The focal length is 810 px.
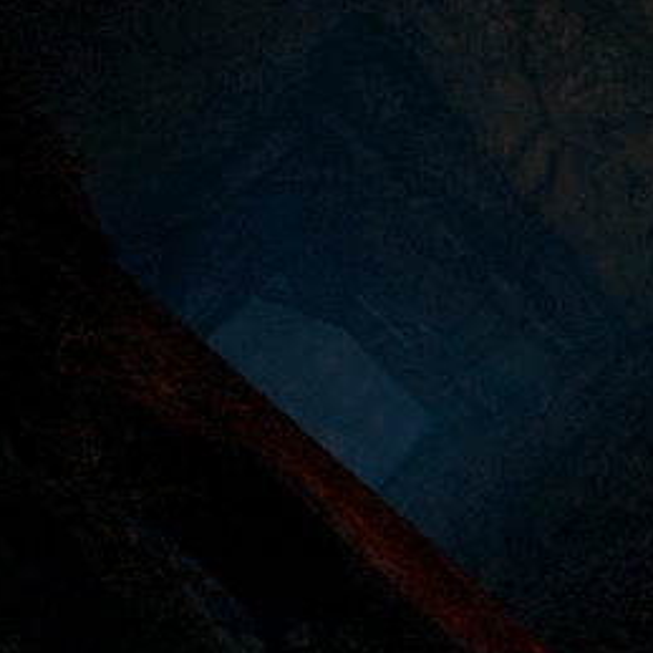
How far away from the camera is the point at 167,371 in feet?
7.06

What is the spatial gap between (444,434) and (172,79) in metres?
9.34

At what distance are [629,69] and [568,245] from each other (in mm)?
2045

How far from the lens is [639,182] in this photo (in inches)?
273

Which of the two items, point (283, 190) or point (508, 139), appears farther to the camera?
point (283, 190)

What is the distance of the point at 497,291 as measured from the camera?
8.67 metres

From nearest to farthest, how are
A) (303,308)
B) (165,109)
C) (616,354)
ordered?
(165,109) → (616,354) → (303,308)

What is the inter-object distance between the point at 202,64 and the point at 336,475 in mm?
5395

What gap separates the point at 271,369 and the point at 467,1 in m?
11.3

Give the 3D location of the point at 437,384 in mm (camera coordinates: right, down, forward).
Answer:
(1802, 912, 12779)

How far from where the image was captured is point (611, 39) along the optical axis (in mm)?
6212

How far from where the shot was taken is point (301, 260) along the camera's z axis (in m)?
12.0

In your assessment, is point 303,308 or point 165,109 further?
point 303,308

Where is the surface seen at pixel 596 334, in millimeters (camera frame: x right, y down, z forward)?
(3012, 77, 8636)

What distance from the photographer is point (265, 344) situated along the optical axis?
1715 cm

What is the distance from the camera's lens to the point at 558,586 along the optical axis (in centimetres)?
479

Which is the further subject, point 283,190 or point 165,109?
point 283,190

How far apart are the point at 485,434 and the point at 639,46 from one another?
5.72 meters

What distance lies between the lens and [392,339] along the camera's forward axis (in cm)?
1289

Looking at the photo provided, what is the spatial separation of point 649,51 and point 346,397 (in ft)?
39.7

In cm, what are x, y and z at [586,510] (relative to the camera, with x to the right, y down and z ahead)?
(184, 130, 550)

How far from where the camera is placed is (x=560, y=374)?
9.04 meters

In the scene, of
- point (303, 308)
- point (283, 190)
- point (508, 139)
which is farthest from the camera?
point (303, 308)
